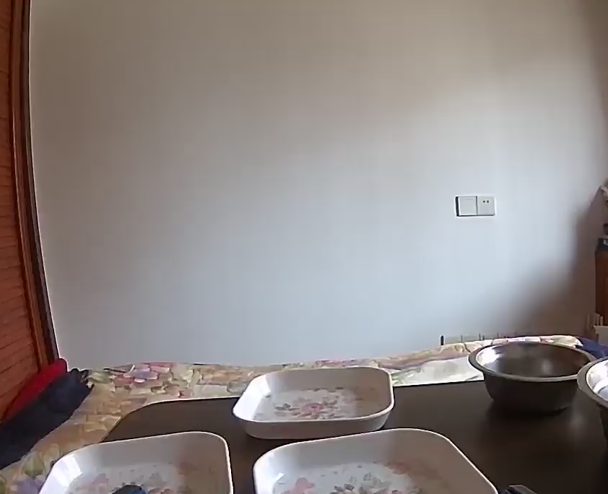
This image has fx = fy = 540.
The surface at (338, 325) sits 2.2 meters from the camera.
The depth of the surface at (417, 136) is 2.2 meters.
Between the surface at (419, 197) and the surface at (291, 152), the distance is 0.6 meters.
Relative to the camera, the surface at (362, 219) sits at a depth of 2.2 meters.
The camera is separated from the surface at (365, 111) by 2.2 meters.
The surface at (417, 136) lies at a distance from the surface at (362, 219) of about 0.4 meters.
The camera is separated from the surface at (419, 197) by 2.2 meters.
